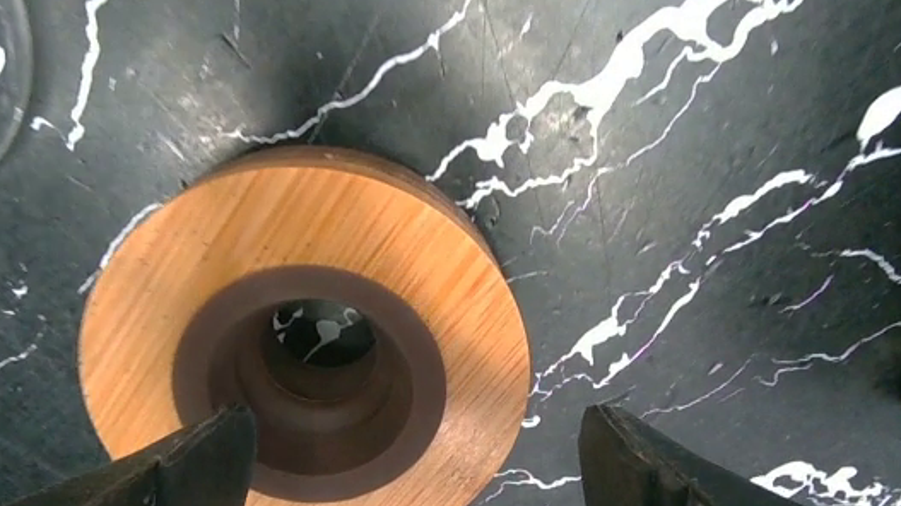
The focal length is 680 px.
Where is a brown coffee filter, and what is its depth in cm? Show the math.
Location: (376, 445)
Edges: (139, 227), (491, 475)
Size in pixels = √((491 - 139)² + (475 - 227)²) = 431 px
True size ≈ 9.7 cm
Distance from the camera = focal length · true size / size in pixels = 680 · 9.7 / 431 = 15.3 cm
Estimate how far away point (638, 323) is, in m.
0.201
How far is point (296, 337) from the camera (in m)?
0.193
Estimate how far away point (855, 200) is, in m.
0.190
